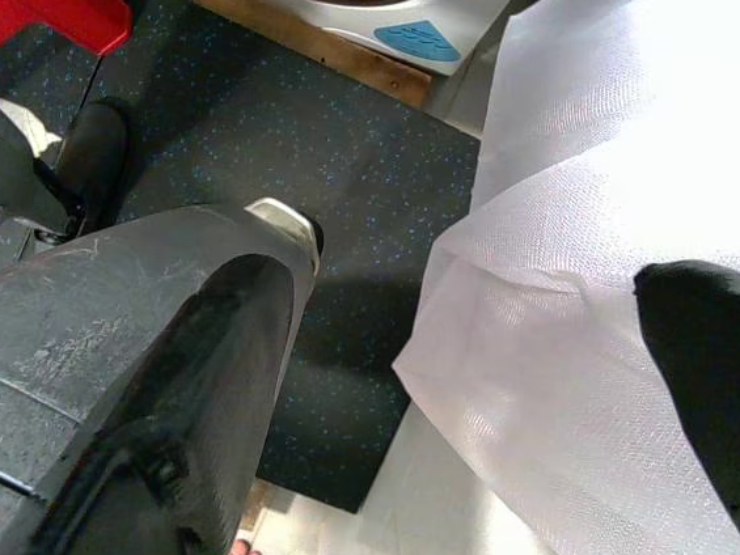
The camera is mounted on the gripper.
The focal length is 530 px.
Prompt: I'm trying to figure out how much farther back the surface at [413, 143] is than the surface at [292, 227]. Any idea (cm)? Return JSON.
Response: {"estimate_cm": 32.3}

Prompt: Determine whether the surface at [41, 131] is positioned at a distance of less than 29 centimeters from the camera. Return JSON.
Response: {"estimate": false}

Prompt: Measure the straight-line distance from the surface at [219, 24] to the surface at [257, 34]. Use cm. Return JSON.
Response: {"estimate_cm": 4.2}

